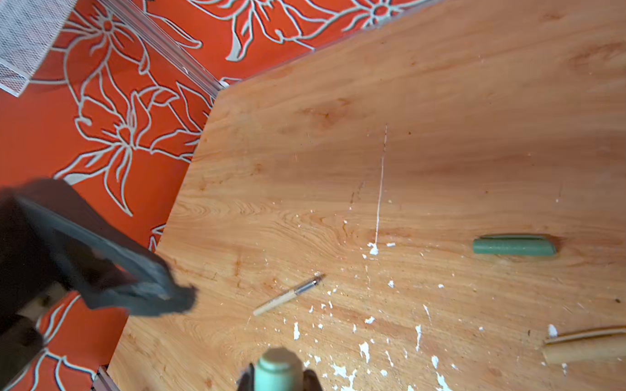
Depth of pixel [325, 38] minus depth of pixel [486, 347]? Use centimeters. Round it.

about 36 cm

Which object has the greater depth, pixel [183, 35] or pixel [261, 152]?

pixel [183, 35]

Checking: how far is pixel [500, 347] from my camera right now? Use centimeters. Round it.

about 27 cm

